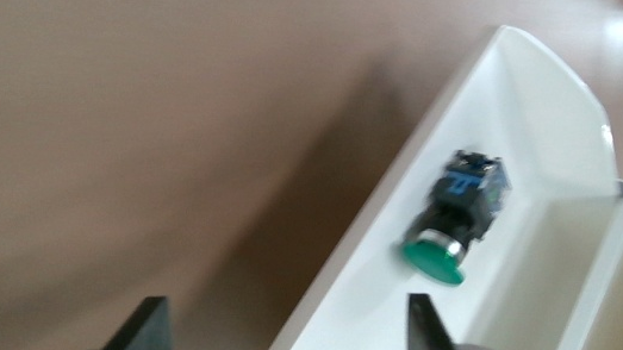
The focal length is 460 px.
Query: is the green button on the gripper's right side
Write 1 for yes and 0 for no.
Result: 1
Query: tcp to the green button along the approach axis, how far
Report lengths in mm. Just the number.
Result: 102
